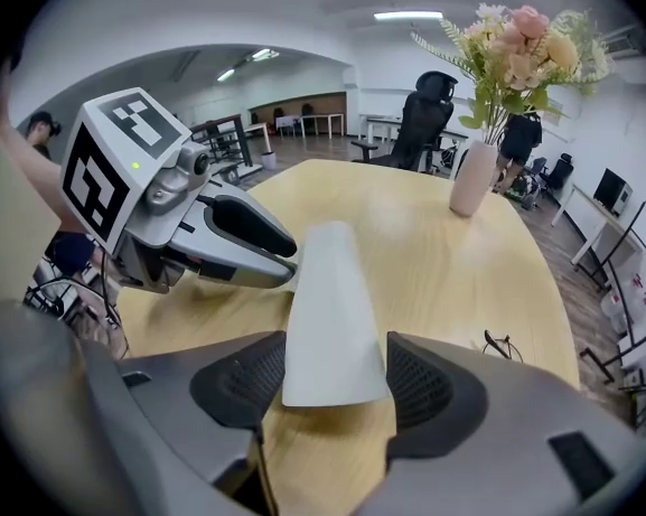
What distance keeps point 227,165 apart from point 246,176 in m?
0.40

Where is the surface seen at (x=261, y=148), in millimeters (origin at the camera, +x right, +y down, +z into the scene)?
(-1596, -2747, 3747)

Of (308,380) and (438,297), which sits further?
(438,297)

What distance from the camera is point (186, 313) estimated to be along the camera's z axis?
0.16m

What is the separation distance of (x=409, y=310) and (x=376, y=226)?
5.14 inches

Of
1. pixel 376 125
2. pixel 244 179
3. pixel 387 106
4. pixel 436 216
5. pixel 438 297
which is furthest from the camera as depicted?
pixel 387 106

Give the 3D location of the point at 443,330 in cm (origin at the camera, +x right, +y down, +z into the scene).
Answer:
(10.5, 6.5, 12.3)

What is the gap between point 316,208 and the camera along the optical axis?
0.918 feet

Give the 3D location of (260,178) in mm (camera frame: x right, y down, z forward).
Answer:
(-986, -1221, 2430)

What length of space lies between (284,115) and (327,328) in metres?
6.59

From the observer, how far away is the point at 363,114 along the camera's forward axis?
367.7cm

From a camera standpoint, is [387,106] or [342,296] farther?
[387,106]

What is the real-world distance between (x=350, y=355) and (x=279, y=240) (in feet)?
0.43

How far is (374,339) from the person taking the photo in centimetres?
10.2

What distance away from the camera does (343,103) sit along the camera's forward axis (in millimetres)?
3696

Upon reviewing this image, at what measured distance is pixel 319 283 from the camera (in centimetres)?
12.4

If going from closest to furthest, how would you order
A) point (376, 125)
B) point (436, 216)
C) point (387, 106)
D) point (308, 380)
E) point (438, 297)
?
point (308, 380)
point (438, 297)
point (436, 216)
point (376, 125)
point (387, 106)

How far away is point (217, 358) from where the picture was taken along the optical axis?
56 mm

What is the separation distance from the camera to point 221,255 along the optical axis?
0.353ft

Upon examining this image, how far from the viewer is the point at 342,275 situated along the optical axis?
0.410 feet

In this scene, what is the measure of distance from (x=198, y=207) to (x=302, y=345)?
0.412 feet

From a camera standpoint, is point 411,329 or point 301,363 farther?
point 411,329

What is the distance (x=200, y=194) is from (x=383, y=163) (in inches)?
53.43
